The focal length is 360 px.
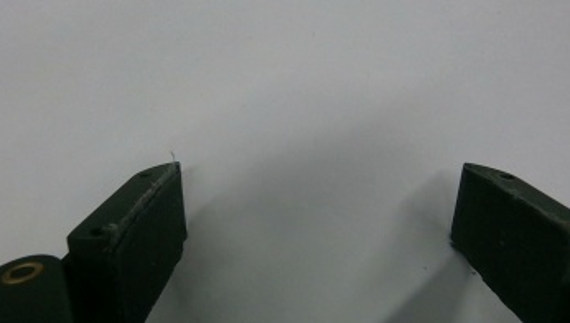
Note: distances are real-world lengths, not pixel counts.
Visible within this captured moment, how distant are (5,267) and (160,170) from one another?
3.5cm

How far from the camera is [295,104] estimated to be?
0.132 meters

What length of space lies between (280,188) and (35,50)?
0.392 feet

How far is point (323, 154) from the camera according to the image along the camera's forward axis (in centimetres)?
12.3

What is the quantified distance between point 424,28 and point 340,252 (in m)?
0.101

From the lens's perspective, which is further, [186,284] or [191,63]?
[191,63]

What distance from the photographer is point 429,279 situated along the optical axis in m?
0.103

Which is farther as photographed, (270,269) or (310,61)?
(310,61)

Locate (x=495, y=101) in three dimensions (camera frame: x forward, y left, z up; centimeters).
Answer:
(13.1, -7.8, 2.2)

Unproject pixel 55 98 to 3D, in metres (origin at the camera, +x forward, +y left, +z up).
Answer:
(0.136, 0.088, 0.024)

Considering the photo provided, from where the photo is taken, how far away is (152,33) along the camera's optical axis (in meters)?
0.150

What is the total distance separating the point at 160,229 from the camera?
0.080m

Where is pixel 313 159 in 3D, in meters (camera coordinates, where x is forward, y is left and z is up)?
(0.122, -0.010, 0.001)

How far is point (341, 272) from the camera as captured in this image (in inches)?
4.13

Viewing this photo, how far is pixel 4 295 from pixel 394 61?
135mm

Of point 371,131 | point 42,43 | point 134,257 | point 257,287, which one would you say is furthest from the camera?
point 42,43

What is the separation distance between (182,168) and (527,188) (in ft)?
0.320

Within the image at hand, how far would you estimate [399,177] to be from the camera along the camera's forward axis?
0.118 metres

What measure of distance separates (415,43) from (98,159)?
0.129m

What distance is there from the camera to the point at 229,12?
0.155 m

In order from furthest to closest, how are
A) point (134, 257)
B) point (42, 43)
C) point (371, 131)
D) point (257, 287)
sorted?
point (42, 43) → point (371, 131) → point (257, 287) → point (134, 257)

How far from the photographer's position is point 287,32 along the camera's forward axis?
0.489ft

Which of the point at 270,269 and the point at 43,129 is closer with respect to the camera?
the point at 270,269
